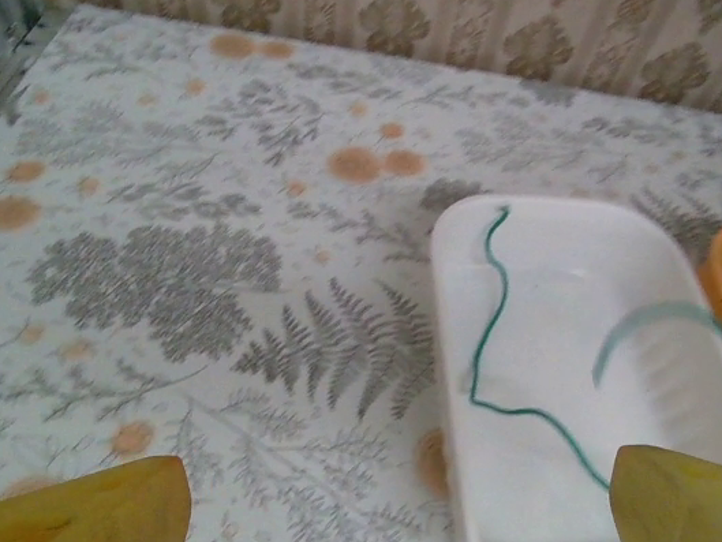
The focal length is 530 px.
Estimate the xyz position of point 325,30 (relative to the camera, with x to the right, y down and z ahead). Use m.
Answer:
(-0.034, -0.232, 0.519)

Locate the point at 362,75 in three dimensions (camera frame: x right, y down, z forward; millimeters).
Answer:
(2, -179, 491)

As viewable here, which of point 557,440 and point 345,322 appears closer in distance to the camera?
point 557,440

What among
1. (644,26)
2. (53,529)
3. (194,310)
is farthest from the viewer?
(644,26)

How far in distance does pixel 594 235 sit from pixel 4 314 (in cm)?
37.3

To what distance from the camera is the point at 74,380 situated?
0.305m

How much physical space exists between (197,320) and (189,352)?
22 mm

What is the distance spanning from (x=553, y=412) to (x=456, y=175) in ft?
0.667

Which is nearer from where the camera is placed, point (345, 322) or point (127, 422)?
point (127, 422)

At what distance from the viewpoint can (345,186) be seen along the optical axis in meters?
0.411

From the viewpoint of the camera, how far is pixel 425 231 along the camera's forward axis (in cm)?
39.3

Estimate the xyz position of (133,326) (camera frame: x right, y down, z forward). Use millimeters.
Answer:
(-138, 34, 327)

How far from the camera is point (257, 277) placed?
356 millimetres

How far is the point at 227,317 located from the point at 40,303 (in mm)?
112

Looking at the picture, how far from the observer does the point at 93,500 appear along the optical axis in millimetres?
76

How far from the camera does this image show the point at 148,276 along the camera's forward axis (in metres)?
0.349

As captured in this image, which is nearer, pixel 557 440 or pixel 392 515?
pixel 392 515

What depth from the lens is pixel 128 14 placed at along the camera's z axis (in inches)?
19.98

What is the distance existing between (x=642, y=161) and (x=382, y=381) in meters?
0.324

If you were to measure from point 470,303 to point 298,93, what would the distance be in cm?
24.5

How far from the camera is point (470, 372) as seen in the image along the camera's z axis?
1.076 ft

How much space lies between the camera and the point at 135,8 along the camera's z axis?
0.523 meters

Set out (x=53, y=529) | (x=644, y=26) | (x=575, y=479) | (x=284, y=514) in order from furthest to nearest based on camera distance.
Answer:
(x=644, y=26) > (x=575, y=479) > (x=284, y=514) > (x=53, y=529)
